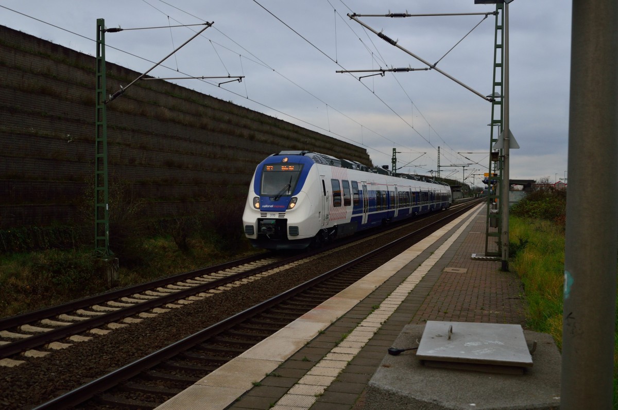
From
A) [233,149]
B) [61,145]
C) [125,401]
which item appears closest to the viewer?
[125,401]

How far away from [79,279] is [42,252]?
7.90 feet

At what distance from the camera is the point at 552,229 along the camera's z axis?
23.4 m

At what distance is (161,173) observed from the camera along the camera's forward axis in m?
22.7

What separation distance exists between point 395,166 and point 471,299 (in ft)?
162

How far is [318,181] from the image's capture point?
17688 mm

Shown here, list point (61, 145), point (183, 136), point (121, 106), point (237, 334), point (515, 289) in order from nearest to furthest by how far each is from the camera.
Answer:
point (237, 334) → point (515, 289) → point (61, 145) → point (121, 106) → point (183, 136)

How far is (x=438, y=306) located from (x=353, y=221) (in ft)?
43.2

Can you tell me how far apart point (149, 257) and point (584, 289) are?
14.9 metres

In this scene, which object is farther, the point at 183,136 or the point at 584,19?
the point at 183,136

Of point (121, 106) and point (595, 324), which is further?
point (121, 106)

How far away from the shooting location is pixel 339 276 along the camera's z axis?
13.4m

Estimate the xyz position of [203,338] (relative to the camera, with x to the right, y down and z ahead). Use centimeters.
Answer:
(-141, 178, 731)

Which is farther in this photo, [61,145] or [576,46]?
[61,145]

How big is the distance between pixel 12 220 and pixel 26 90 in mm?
3942

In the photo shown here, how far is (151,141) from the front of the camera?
22438 millimetres

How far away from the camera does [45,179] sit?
16422 mm

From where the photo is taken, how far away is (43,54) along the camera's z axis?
55.8 feet

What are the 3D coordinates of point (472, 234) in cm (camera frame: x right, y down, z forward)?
(766, 140, 2577)

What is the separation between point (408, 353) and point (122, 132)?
1826 cm

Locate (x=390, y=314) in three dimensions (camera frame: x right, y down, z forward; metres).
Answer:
(1.27, 1.71, 8.59)

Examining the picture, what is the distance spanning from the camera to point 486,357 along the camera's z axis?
13.6 ft

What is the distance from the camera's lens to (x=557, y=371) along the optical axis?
410 cm
